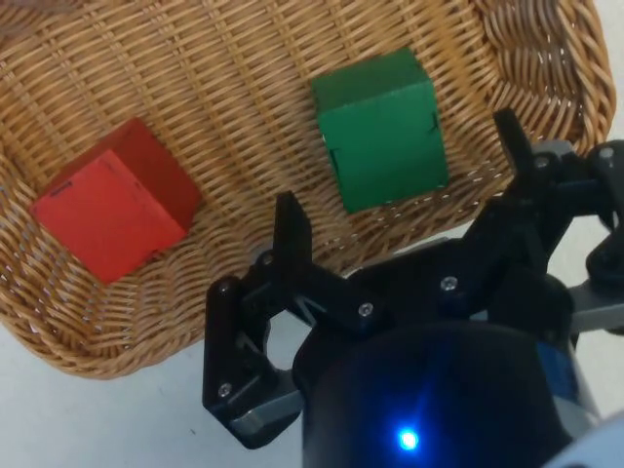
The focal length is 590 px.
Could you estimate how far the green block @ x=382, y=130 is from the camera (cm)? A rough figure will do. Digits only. 25
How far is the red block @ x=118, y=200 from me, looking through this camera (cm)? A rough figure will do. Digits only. 26
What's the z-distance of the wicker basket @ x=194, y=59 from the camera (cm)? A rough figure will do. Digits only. 29
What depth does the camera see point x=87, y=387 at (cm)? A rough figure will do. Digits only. 40
